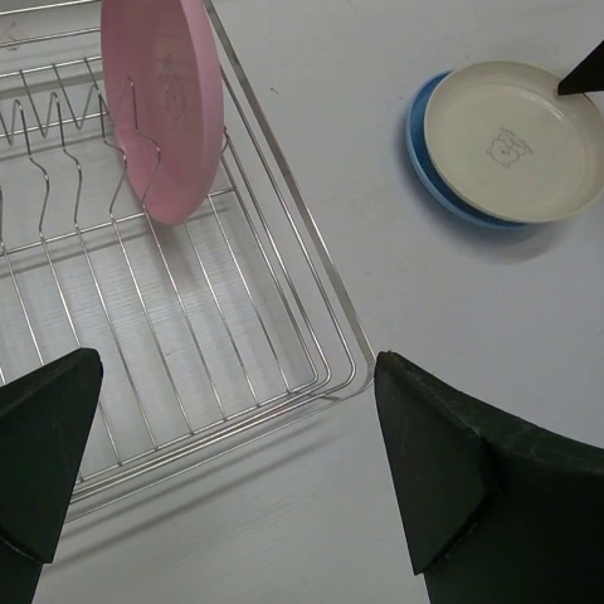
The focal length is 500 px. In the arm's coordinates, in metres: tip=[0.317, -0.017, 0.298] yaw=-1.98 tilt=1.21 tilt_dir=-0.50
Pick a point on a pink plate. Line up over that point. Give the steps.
Pink plate: pixel (159, 49)
Where the gripper would land: (177, 428)
Offset right in the picture ≈ -0.033 m
Offset up in the picture ≈ 0.260 m
Picture right, in the arm's axes = (cos(yaw), sin(yaw)) = (cos(-1.98), sin(-1.98)) = (-0.398, -0.917)
Picture up, in the arm's axes = (-sin(yaw), cos(yaw)) = (0.917, -0.398)
Move = offset right × picture right + offset up × picture up = -0.033 × (-0.398, -0.917) + 0.260 × (0.917, -0.398) = (0.252, -0.073) m
New position = tip + move = (0.317, -0.017) + (0.252, -0.073) = (0.569, -0.090) m
Length of the move = √(0.252² + (-0.073)²) = 0.262 m
Lined up before moving (within 0.02 m)? 0.262 ≥ 0.02, so no
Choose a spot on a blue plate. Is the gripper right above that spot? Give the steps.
Blue plate: pixel (430, 179)
Where the gripper would land: (177, 428)
Offset right in the picture ≈ 0.247 m
Offset up in the picture ≈ 0.252 m
Picture right, in the arm's axes = (cos(yaw), sin(yaw)) = (cos(-1.98), sin(-1.98)) = (-0.398, -0.917)
Picture up, in the arm's axes = (-sin(yaw), cos(yaw)) = (0.917, -0.398)
Move = offset right × picture right + offset up × picture up = 0.247 × (-0.398, -0.917) + 0.252 × (0.917, -0.398) = (0.133, -0.327) m
New position = tip + move = (0.317, -0.017) + (0.133, -0.327) = (0.450, -0.344) m
Length of the move = √(0.133² + (-0.327)²) = 0.353 m
Lined up (within 0.02 m)? 0.353 ≥ 0.02, so no
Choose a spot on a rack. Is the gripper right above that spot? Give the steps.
Rack: pixel (11, 252)
Where the gripper would land: (177, 428)
Offset right in the picture ≈ -0.148 m
Offset up in the picture ≈ 0.143 m
Picture right, in the arm's axes = (cos(yaw), sin(yaw)) = (cos(-1.98), sin(-1.98)) = (-0.398, -0.917)
Picture up, in the arm's axes = (-sin(yaw), cos(yaw)) = (0.917, -0.398)
Move = offset right × picture right + offset up × picture up = -0.148 × (-0.398, -0.917) + 0.143 × (0.917, -0.398) = (0.190, 0.079) m
New position = tip + move = (0.317, -0.017) + (0.190, 0.079) = (0.507, 0.062) m
Length of the move = √(0.190² + 0.079²) = 0.206 m
Lined up (within 0.02 m)? 0.206 ≥ 0.02, so no
